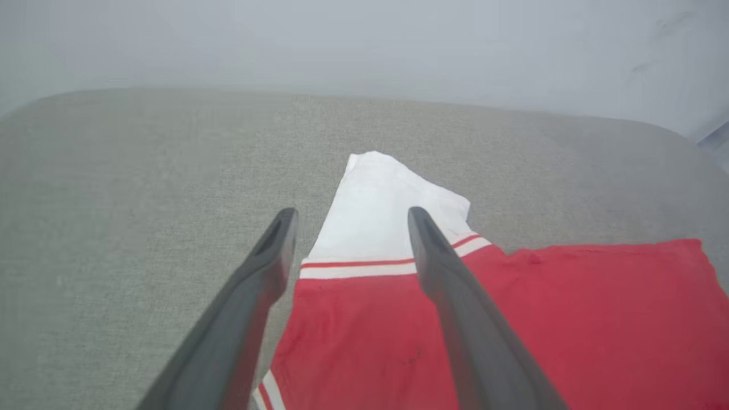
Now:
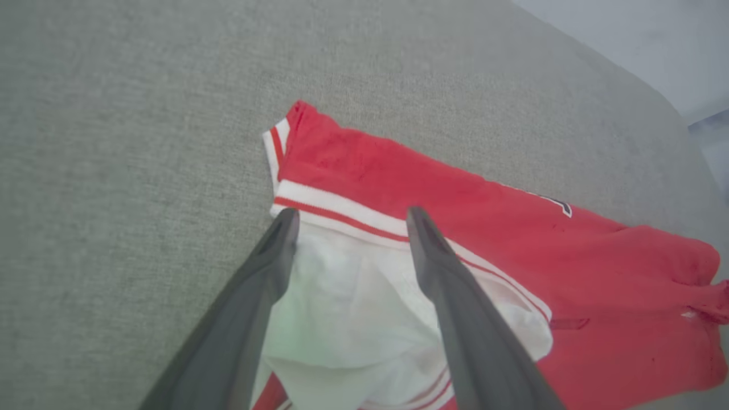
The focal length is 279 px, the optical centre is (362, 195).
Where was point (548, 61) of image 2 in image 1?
[520, 170]
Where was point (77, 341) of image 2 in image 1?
out of view
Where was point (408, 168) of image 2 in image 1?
[391, 362]
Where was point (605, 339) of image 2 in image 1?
out of view
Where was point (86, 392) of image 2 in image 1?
out of view
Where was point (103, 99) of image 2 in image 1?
[140, 372]
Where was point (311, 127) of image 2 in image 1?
[299, 350]
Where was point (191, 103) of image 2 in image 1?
hidden
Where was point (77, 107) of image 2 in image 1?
[123, 385]
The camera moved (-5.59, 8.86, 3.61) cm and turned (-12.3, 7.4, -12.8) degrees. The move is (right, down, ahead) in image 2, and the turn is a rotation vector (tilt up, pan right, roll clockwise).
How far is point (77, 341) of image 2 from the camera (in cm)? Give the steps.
In image 1: out of view, so can't triangulate
Depth ~ 10.5 cm
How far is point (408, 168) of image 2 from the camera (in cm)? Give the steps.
In image 1: (391, 362)
Lens distortion: small
Corrected for the turn = (391, 362) rotated by (12.3, -7.4, 12.8) degrees = (326, 288)
Shift in y = 288 - 168 = 120 px
Pixels from centre = 288 - 195 = 93 px
Depth = (focal length * move down - pixels from centre * move ahead) / shift = (279 * 8.86 - 93 * 3.61) / 120 = (2471.94 - 335.73) / 120 = 2136.21 / 120 = 17.8 cm
